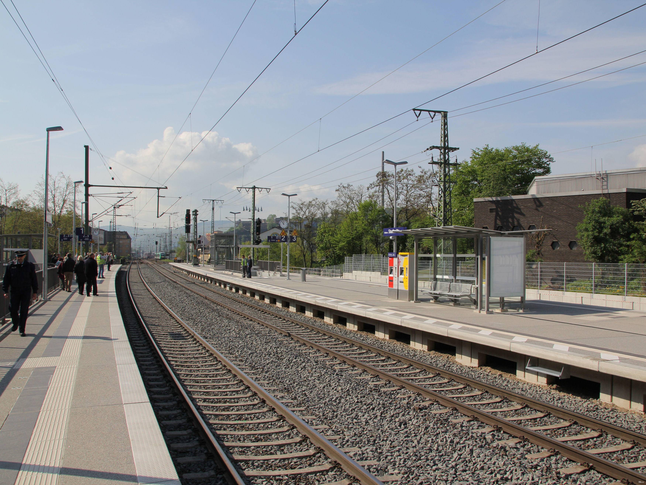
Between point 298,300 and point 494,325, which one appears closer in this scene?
point 494,325

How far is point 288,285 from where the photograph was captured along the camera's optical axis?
24281 millimetres

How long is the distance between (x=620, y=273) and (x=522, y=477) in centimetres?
1506

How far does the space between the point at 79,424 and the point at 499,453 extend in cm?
450

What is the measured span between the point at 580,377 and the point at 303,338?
20.2ft

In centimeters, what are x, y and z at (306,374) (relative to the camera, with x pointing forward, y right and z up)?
(833, -30, -237)

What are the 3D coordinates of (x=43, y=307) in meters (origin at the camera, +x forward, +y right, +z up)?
(14.77, -8.89, -2.08)

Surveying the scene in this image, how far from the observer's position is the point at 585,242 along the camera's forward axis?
2730 cm

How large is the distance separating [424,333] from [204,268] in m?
45.8

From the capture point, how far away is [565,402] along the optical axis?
22.5 ft

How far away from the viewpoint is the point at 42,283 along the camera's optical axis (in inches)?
690

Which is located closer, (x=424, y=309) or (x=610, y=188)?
(x=424, y=309)

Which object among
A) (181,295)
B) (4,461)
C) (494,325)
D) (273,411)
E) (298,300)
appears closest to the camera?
(4,461)

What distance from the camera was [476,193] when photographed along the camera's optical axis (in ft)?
172

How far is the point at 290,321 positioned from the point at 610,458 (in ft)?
36.2

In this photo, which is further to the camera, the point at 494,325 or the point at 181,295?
the point at 181,295

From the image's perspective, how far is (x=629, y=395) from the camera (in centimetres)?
658

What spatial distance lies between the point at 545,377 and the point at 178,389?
19.6ft

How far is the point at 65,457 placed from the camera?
4090 mm

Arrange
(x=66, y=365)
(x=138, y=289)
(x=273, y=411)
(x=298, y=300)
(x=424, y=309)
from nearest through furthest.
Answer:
(x=273, y=411) → (x=66, y=365) → (x=424, y=309) → (x=298, y=300) → (x=138, y=289)

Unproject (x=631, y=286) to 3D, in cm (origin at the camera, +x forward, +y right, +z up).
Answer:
(1628, 1084, -155)

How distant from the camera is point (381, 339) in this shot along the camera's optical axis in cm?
1237

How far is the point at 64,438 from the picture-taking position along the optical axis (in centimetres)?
451
